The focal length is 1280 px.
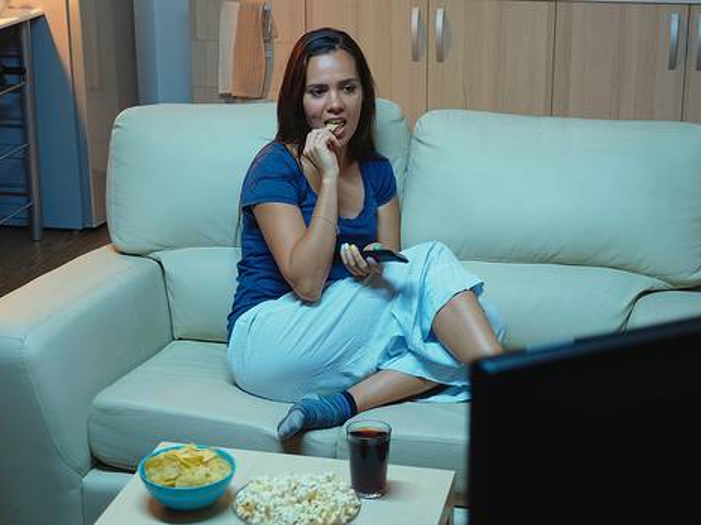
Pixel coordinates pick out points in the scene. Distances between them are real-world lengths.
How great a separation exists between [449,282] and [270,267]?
1.35 ft

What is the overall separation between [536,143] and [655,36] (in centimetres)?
230

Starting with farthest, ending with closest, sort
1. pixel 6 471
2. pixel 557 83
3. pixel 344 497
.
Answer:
1. pixel 557 83
2. pixel 6 471
3. pixel 344 497

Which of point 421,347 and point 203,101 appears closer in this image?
point 421,347

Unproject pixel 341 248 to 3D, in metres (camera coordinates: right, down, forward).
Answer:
(-0.02, -0.03, 2.62)

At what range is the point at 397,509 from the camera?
2.04m

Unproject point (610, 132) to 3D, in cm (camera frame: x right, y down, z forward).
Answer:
(56, -28, 280)

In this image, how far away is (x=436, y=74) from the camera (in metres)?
5.08

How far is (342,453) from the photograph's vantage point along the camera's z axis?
2.39 metres

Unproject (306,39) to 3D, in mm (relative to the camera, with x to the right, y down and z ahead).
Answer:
(-94, -482, 2774)

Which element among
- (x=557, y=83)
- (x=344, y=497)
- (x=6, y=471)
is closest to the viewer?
(x=344, y=497)

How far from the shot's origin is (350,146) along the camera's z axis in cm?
284

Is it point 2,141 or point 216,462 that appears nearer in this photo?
point 216,462

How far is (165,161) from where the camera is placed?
2886 mm

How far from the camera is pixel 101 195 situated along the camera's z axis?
523 cm

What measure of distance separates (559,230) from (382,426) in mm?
827

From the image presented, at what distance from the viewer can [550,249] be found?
2757 mm

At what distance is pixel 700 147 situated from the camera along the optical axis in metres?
2.74

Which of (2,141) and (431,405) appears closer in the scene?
(431,405)

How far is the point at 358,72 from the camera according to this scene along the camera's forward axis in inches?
110

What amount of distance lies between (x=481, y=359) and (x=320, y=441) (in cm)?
173

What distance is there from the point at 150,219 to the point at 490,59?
2475 mm

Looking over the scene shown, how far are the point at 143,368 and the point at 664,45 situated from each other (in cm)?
293
